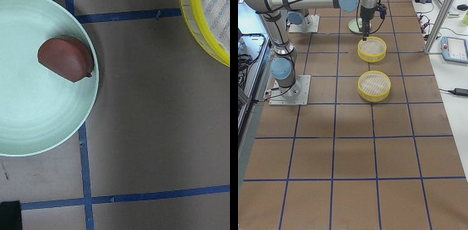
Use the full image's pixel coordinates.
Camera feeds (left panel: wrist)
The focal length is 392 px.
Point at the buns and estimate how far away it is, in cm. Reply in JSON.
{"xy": [65, 57], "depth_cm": 44.1}
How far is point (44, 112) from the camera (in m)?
0.492
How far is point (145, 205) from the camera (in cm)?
52.4
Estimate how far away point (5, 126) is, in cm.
49.2
